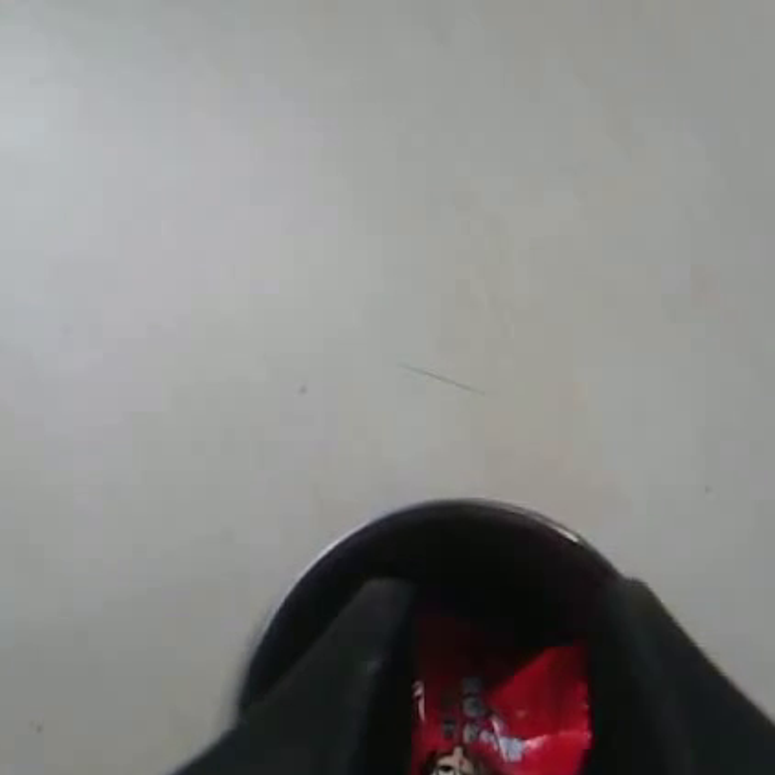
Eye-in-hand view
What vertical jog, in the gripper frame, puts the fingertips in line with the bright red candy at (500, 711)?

Down by 3.2 cm.

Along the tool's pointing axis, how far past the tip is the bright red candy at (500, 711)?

2.5 cm.

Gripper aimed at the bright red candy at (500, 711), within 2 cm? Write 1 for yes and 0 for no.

0

